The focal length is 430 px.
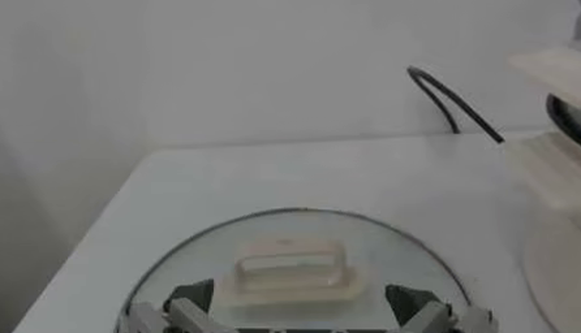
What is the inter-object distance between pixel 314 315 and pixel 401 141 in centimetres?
33.5

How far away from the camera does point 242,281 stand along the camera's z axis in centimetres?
29.9

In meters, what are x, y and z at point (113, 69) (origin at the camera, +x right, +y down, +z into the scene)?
(-0.239, -0.131, 0.578)

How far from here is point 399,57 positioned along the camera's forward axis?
1.859 feet

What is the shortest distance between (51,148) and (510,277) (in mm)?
619

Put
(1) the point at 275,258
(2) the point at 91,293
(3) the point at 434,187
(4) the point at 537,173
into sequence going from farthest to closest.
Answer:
(3) the point at 434,187 → (2) the point at 91,293 → (1) the point at 275,258 → (4) the point at 537,173

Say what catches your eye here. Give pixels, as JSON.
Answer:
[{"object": "glass lid", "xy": [289, 272]}]

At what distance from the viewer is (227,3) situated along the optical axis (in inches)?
21.23

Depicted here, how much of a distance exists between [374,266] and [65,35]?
1.595ft

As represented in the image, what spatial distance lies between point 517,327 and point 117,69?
541mm

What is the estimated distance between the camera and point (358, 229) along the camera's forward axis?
0.418 m

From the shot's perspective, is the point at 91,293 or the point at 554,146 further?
the point at 91,293

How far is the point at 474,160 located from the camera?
0.534 meters

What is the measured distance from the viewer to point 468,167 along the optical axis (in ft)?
1.701

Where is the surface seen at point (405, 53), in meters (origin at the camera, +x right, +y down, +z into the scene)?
(0.148, -0.144, 0.564)

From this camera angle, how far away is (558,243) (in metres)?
0.296

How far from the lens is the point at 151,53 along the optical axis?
22.36 inches

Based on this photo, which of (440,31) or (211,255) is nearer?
(211,255)
